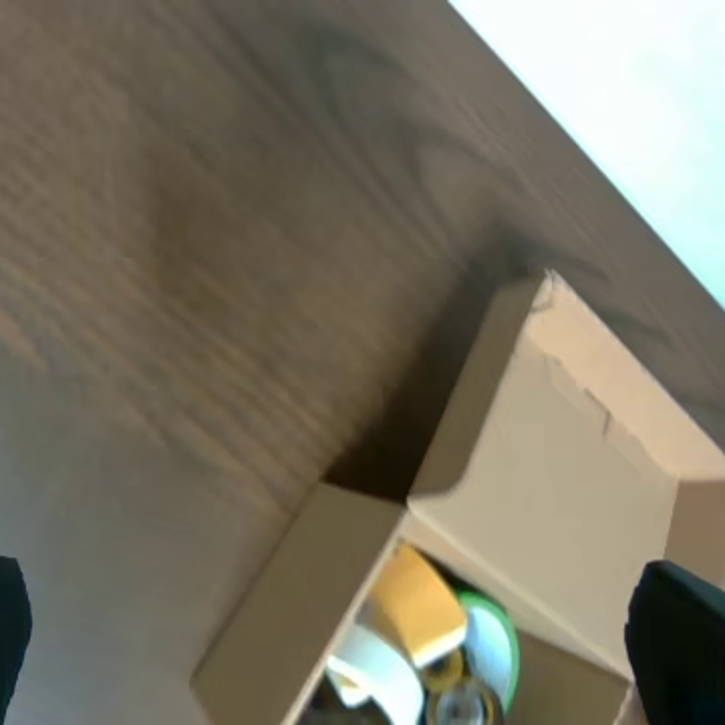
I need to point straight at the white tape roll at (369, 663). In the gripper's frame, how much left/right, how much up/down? Right 0.022 meters, down 0.195 meters.
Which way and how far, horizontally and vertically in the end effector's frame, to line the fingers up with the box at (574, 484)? Right 0.143 meters, down 0.153 meters.
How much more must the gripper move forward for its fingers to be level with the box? 0.233 meters.
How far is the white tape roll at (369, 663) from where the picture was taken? 0.313 meters.
